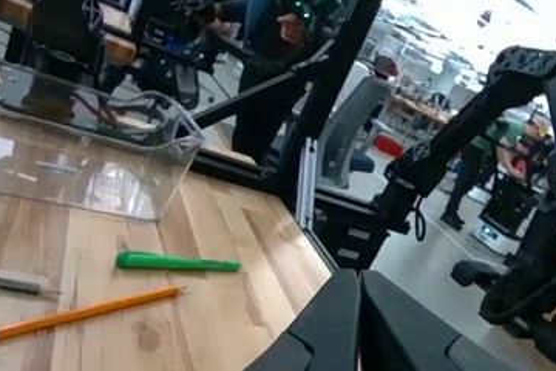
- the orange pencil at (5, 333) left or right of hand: left
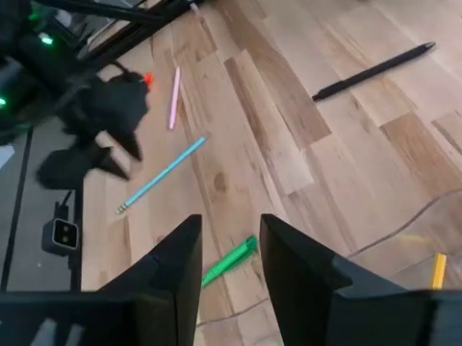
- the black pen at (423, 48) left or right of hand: right
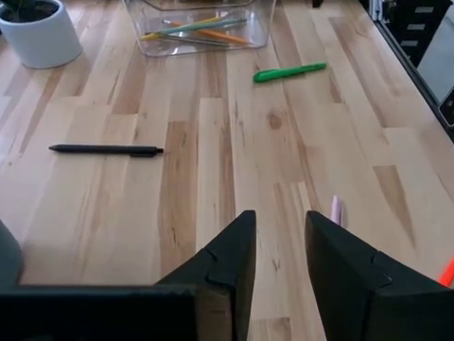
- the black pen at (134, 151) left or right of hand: left
